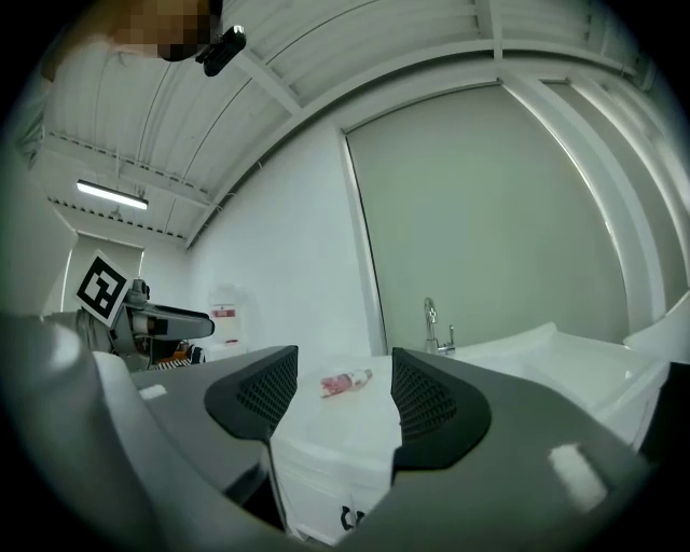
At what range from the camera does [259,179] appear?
149.8 centimetres

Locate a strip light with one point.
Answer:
(112, 195)

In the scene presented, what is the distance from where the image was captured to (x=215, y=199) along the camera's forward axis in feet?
5.941

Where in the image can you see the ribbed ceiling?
[356,53]

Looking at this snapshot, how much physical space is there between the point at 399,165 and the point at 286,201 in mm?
840

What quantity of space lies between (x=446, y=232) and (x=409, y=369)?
829 mm

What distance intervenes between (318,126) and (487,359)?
1.900 metres

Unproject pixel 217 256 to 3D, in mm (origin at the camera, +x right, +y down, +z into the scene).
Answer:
(-1639, -165, 1749)

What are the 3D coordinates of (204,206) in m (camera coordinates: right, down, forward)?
(-2.076, -0.916, 1.847)

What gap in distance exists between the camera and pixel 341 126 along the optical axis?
116.4cm

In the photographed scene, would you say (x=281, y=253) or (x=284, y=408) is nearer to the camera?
(x=284, y=408)

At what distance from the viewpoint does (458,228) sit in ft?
2.280

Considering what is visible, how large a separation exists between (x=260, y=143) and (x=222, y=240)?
121.6 cm

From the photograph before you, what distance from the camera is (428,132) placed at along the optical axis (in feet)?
2.760

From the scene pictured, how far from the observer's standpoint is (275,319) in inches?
38.47

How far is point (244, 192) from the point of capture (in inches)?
64.87

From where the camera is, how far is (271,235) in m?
1.157

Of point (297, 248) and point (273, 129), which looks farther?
point (273, 129)

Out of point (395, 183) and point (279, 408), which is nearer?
point (279, 408)
